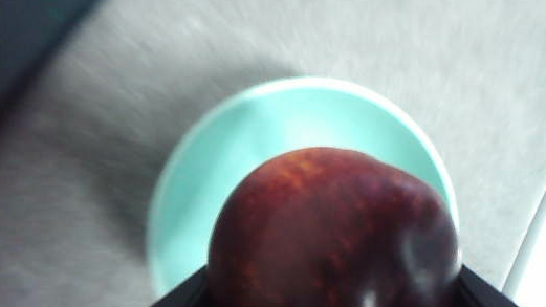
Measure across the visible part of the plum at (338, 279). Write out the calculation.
Real size ≈ 5.4 cm
Edge pixels: (207, 274), (455, 285)
Size in pixels = sqrt((455 - 207)^2 + (285 - 274)^2) = 248 px
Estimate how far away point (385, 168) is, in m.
0.108
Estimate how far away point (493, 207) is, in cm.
27.1
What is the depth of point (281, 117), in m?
0.206
